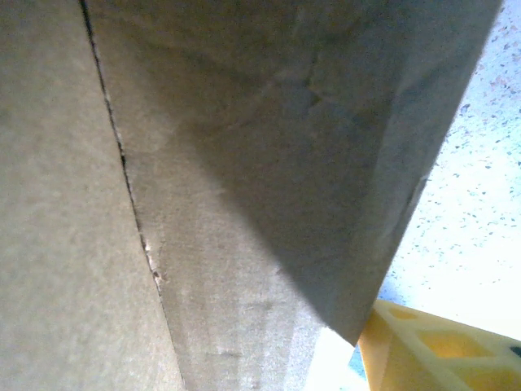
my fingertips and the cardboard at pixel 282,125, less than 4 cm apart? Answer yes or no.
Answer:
no
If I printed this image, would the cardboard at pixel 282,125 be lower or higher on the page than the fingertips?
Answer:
higher
